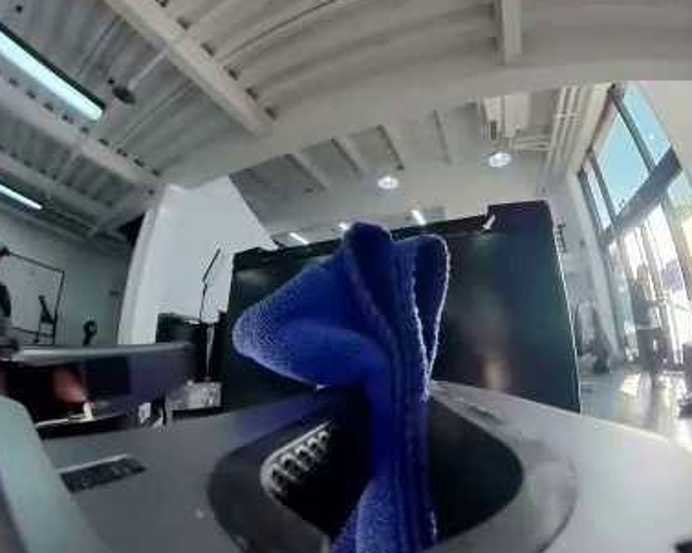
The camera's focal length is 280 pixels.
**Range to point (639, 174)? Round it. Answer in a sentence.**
Point (639, 174) has a depth from the camera of 256 cm.

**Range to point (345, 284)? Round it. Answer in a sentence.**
Point (345, 284) has a depth from the camera of 10 cm.

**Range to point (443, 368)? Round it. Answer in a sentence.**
Point (443, 368) has a depth from the camera of 22 cm.

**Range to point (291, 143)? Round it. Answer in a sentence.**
Point (291, 143) has a depth from the camera of 214 cm.

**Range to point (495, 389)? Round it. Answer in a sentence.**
Point (495, 389) has a depth from the camera of 20 cm.

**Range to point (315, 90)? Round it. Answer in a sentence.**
Point (315, 90) has a depth from the camera of 189 cm.

